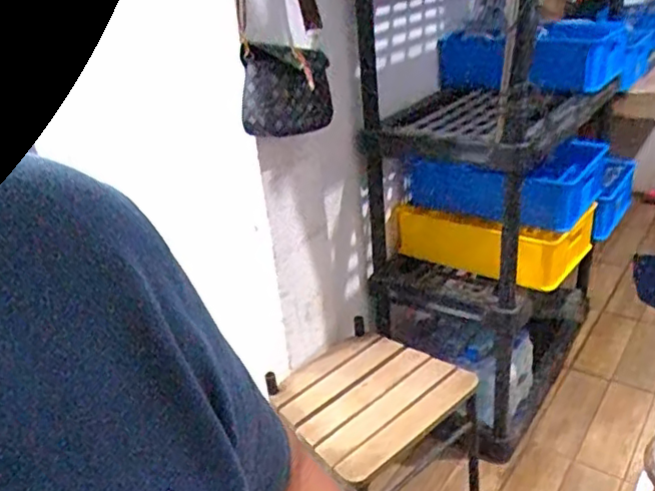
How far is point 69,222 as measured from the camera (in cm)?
23.4

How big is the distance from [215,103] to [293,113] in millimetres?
179

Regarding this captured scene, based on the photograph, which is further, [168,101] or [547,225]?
[547,225]

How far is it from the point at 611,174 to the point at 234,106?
1.222 metres

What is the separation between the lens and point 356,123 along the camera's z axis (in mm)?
1580

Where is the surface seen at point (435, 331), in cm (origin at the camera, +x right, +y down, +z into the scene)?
(30.6, 24.3, 174.4)

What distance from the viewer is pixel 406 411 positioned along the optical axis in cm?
135.7

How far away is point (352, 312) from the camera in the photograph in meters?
1.646

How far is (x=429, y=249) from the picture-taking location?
173.8 cm

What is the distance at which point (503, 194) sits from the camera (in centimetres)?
147.9

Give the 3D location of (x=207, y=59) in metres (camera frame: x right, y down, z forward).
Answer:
(-0.238, -0.370, 1.221)

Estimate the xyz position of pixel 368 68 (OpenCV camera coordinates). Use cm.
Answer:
(10.1, -43.9, 152.4)

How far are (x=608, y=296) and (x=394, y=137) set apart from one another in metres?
1.490

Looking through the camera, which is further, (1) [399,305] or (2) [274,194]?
(1) [399,305]

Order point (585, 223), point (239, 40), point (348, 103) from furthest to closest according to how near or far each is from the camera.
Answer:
1. point (585, 223)
2. point (348, 103)
3. point (239, 40)

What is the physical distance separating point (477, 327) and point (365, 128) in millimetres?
591

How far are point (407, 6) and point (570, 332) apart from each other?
1288 millimetres

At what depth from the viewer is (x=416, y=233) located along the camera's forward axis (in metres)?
1.761

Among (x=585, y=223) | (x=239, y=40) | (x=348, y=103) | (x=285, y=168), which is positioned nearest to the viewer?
(x=239, y=40)

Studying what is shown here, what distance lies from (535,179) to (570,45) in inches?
15.40

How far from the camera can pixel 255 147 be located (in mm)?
1242

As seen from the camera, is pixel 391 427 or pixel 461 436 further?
pixel 461 436

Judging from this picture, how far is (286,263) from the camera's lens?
4.512ft
